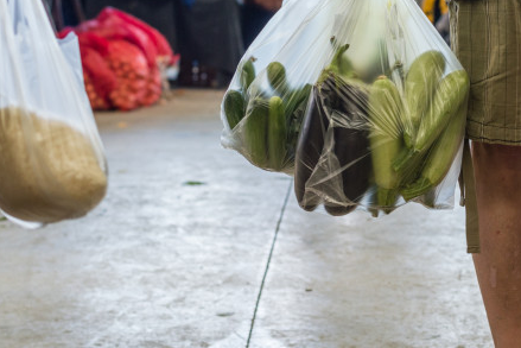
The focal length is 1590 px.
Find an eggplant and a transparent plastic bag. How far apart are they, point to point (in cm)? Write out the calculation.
Eggplant: pixel (349, 139), depth ~ 243.0 cm
Transparent plastic bag: pixel (31, 108), depth ~ 275.7 cm
Offset across the image ~ 55.7 cm
Depth offset = 275.7 - 243.0 = 32.7 cm
Distance = sqrt(offset across the image**2 + depth offset**2) = sqrt(55.7**2 + 32.7**2) = 64.6 cm
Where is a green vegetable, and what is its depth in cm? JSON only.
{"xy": [385, 139], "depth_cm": 243.5}
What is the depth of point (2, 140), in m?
2.729
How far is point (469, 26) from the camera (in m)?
2.520
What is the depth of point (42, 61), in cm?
279.6
